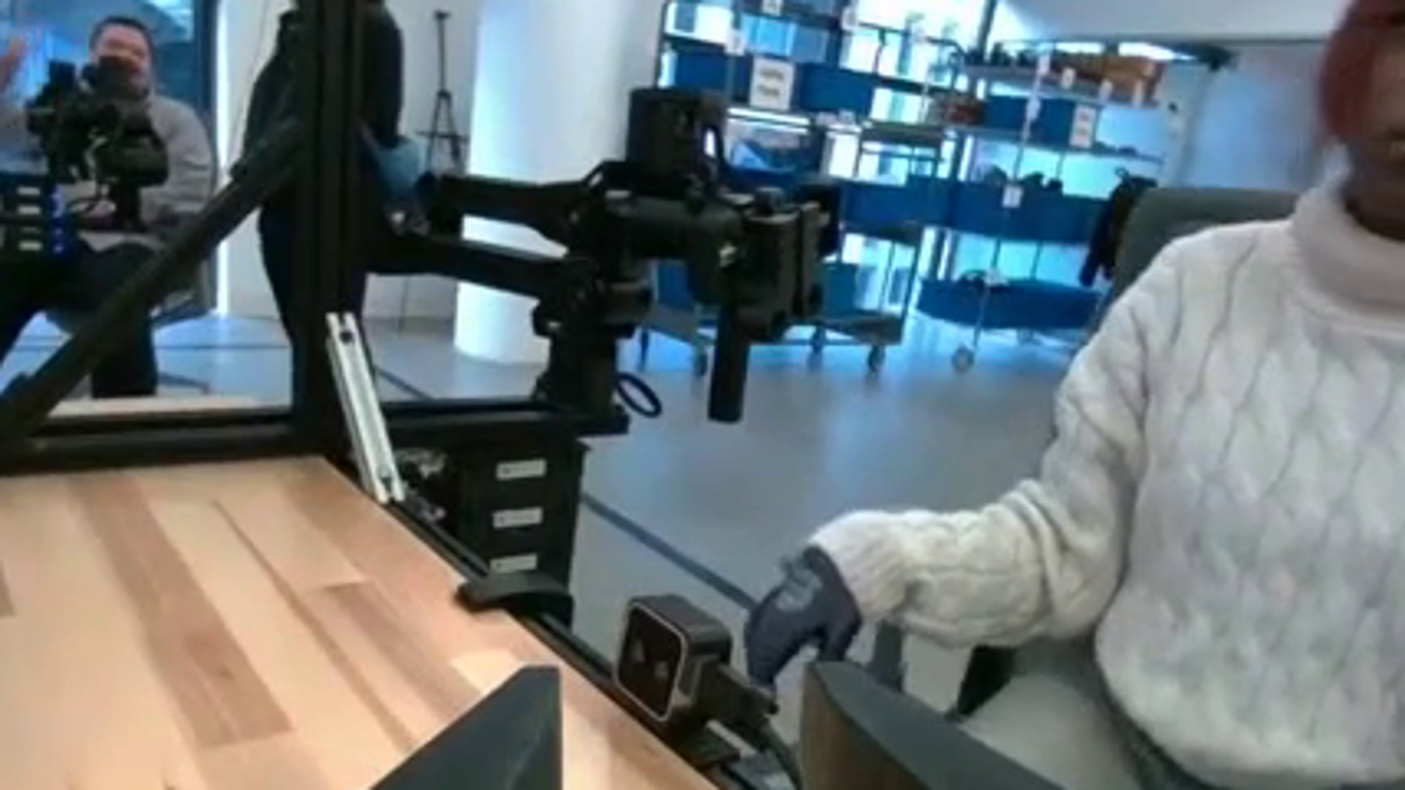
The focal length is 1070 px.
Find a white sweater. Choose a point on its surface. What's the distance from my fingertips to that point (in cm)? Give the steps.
Where the fingertips would meet: pixel (694, 713), depth: about 11.0 cm
White sweater: pixel (1324, 511), depth: about 65.3 cm
Ahead = object depth - fingertip depth = 65.3 - 11.0 = 54.3 cm
Right of the fingertips: about 44.0 cm
Down from the fingertips: about -2.9 cm
Distance = sqrt(ahead^2 + right^2 + down^2) = sqrt(54.3^2 + 44.0^2 + (-2.9)^2) = 69.9 cm
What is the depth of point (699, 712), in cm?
46.2
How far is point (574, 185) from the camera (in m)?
0.880
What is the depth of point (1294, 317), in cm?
66.8
